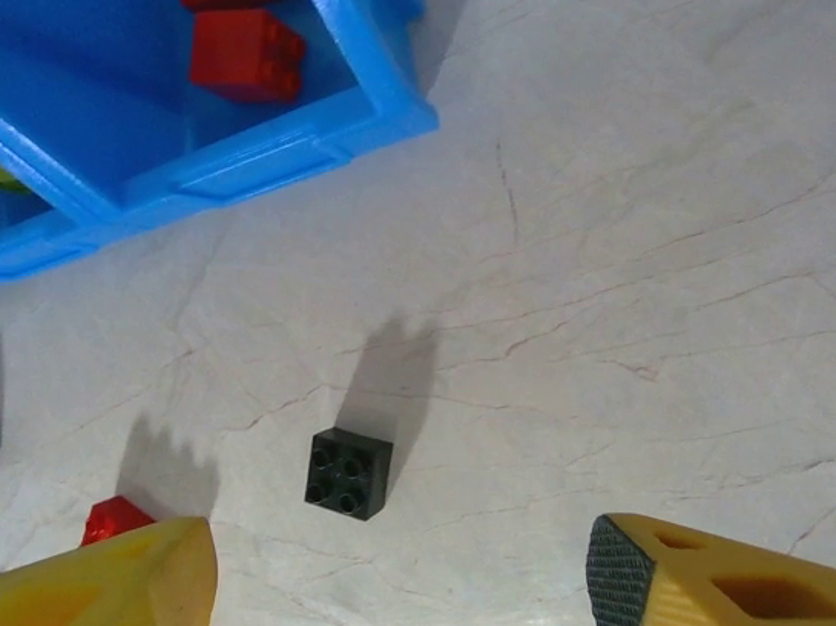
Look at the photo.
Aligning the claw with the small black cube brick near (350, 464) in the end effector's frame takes 0.02 m to the left and 0.10 m down.
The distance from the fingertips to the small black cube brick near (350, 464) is 0.17 m.
